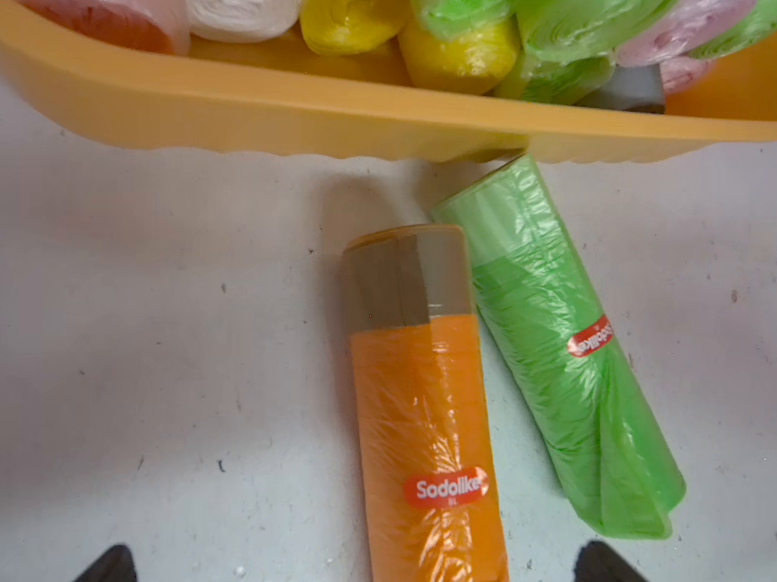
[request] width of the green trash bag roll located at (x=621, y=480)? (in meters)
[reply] 0.041 meters.
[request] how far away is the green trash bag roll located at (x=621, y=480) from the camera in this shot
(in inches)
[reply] 7.4 inches.
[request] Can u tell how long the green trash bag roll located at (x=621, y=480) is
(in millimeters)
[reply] 139 millimeters.
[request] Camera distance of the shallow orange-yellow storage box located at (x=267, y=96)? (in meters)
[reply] 0.110 meters.
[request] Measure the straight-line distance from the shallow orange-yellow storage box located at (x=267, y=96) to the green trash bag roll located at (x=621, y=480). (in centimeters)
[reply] 18.0 centimeters.
